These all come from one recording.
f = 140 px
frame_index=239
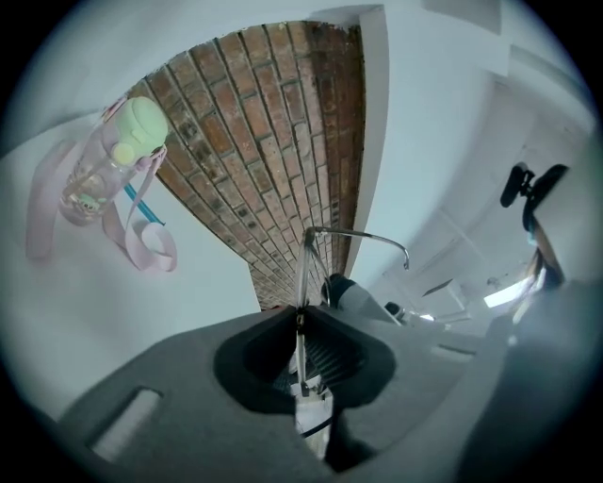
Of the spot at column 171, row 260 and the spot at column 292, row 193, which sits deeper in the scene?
The spot at column 292, row 193
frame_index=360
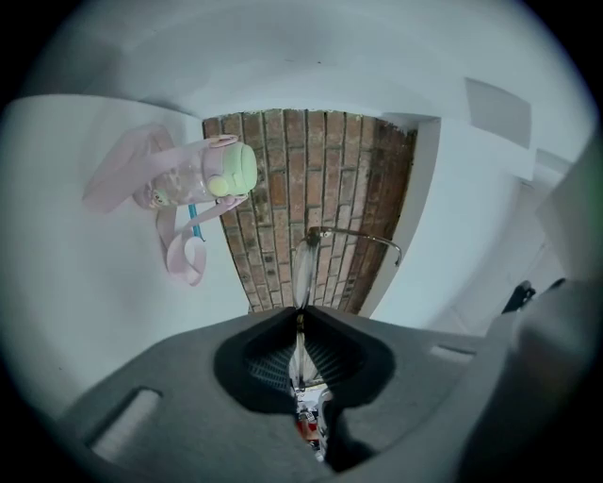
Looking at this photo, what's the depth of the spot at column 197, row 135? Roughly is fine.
11 inches
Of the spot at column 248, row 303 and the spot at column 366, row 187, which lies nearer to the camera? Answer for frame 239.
The spot at column 248, row 303
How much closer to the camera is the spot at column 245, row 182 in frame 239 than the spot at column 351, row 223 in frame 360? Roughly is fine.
4 inches
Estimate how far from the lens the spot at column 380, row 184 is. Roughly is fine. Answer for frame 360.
19 inches
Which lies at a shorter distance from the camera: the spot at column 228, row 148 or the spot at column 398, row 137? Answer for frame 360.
The spot at column 228, row 148
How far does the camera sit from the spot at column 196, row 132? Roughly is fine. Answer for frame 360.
11 inches
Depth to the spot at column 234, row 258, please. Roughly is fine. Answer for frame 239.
24 inches
